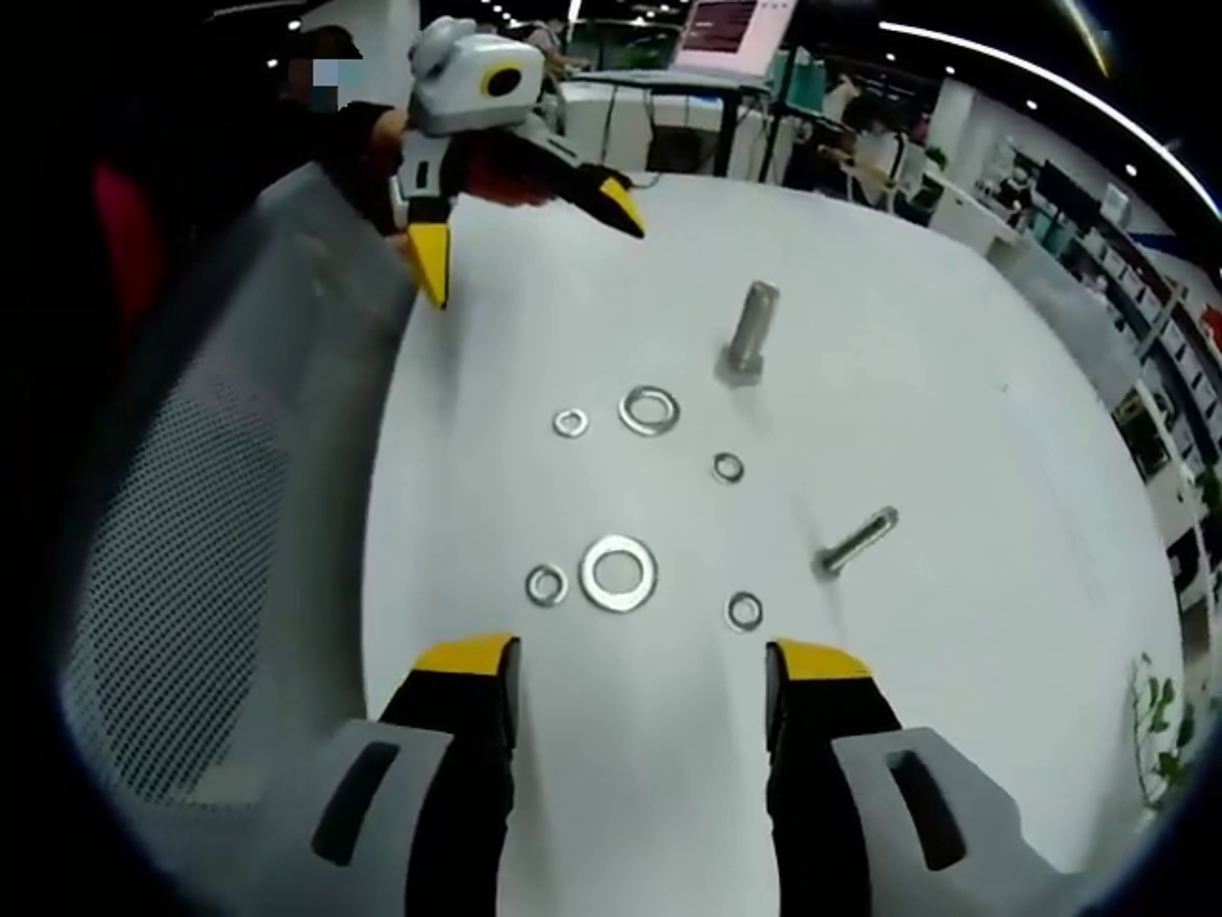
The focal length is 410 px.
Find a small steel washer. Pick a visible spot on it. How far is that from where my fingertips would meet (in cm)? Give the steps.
Where the fingertips would meet: pixel (638, 652), depth ≈ 12.5 cm
Small steel washer: pixel (621, 602), depth ≈ 17.4 cm
Ahead = object depth - fingertip depth = 17.4 - 12.5 = 4.9 cm
Right of the fingertips ≈ -0.6 cm
Down from the fingertips ≈ -0.1 cm
Total distance = √(ahead² + right² + down²) = √(4.9² + (-0.6)² + (-0.1)²) = 4.9 cm
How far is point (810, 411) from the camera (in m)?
0.245
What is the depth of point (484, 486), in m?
0.202
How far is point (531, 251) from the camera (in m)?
0.336
